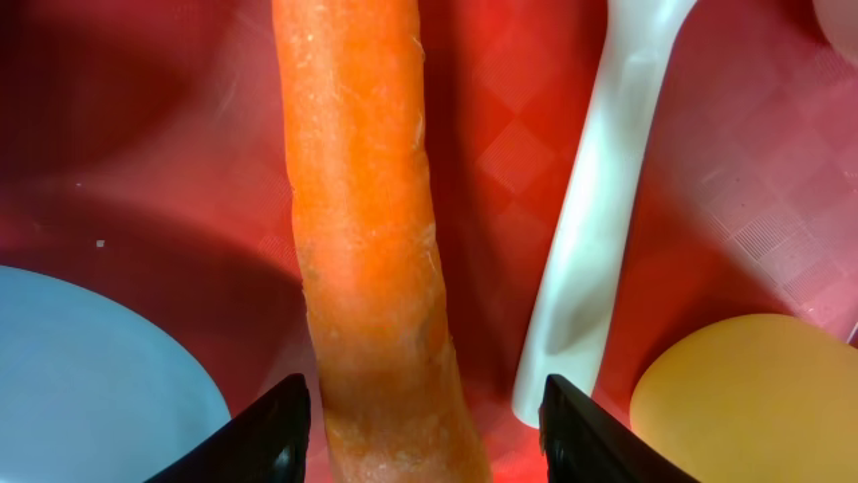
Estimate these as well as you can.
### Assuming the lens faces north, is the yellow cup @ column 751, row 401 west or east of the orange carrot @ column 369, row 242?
east

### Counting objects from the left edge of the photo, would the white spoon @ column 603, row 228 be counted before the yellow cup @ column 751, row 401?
yes

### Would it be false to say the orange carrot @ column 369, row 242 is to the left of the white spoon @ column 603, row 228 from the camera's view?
no

